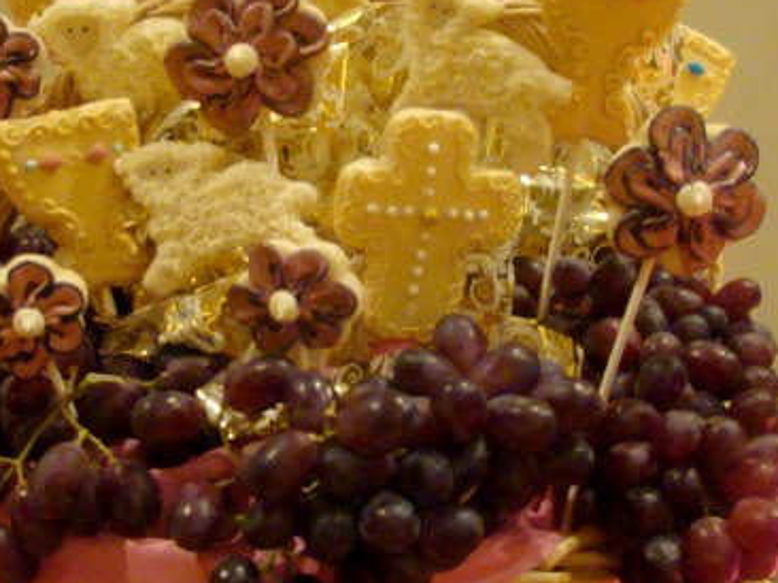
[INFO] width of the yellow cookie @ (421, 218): 7.6 centimetres
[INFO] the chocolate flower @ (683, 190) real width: 6.4 centimetres
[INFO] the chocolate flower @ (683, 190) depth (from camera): 69.2 centimetres
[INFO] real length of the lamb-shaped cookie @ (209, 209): 7.7 centimetres
